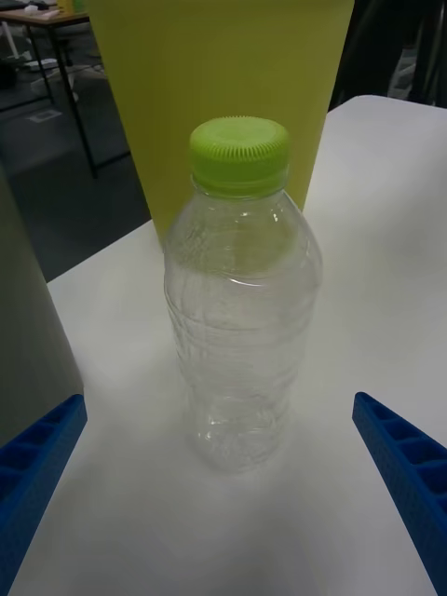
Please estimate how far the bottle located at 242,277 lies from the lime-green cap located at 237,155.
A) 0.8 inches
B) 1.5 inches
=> B
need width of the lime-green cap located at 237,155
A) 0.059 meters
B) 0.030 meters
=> B
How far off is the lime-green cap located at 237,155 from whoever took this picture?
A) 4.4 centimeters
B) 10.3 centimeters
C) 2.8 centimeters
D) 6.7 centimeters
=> B
